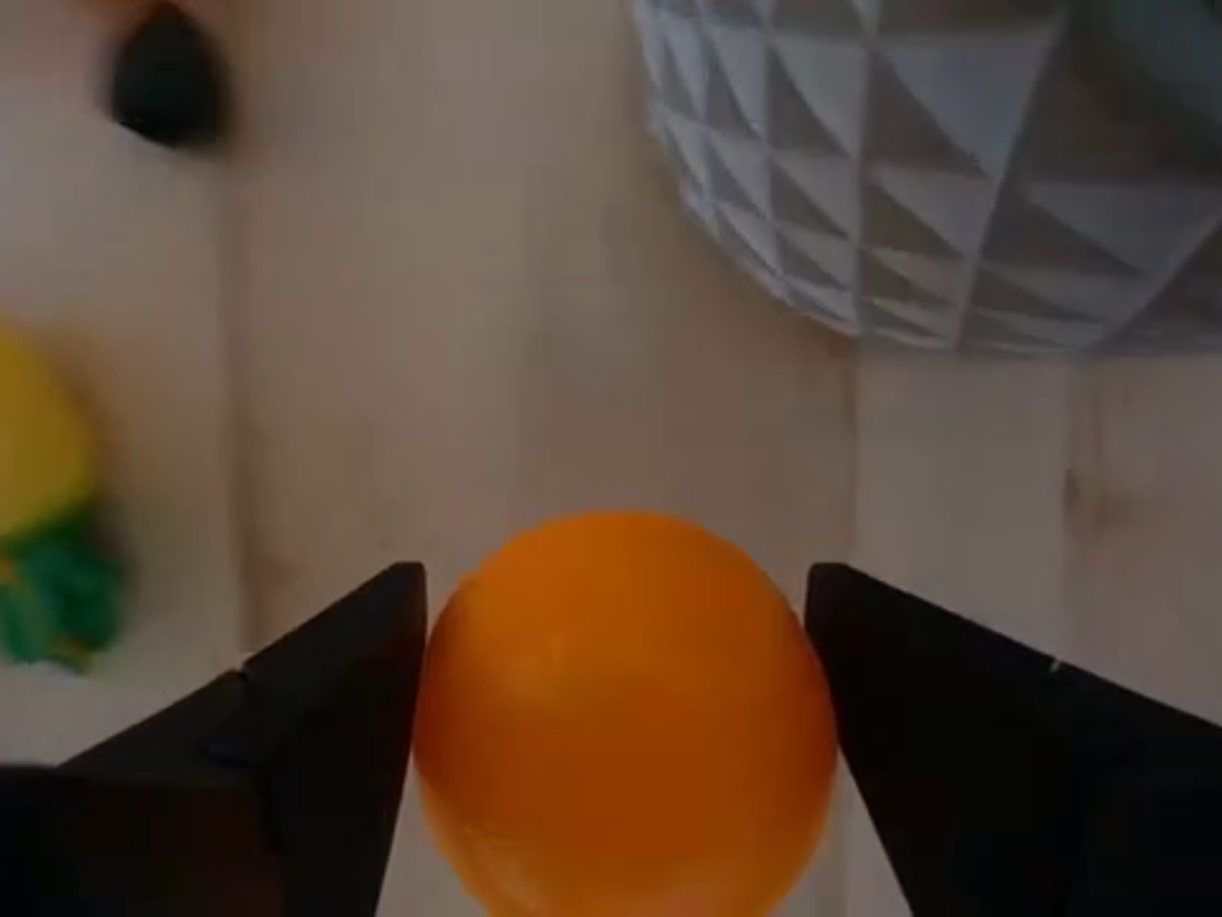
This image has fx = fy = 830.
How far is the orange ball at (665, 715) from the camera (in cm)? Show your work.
Physical span ≈ 4.7 cm
Endpoints: (418, 715), (831, 715)
Span in pixels = 831 - 418 = 413 px
Distance from the camera = focal length × physical span / span in pixels = 830 × 4.7 / 413 = 9.4 cm
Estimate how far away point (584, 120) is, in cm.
17.7
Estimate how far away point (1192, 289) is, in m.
0.079
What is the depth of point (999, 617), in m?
0.186
